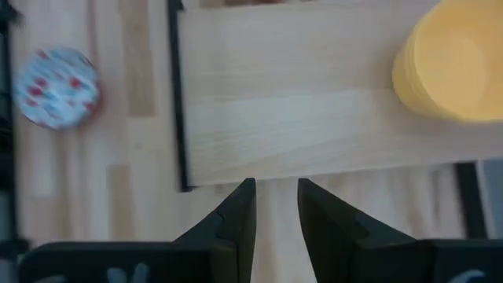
| the yellow bowl at (456,66) L/R of the fingertips | Right |
| forward distance from the jaw tips along the gripper's axis to the yellow bowl at (456,66) | 16.5 cm |
| Up or down in image to aim the jaws at the yellow bowl at (456,66) | Up |
